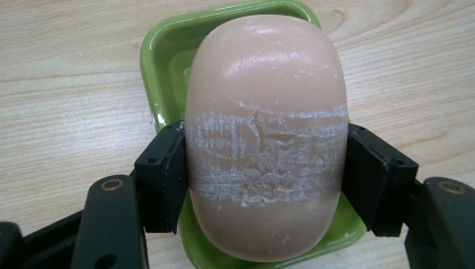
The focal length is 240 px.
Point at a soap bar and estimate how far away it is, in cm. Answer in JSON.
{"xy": [267, 135], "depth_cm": 6.4}
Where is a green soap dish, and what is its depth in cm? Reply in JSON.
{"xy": [168, 62], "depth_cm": 12.6}
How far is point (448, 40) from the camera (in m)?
0.168
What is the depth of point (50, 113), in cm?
14.2
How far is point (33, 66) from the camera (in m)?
0.144
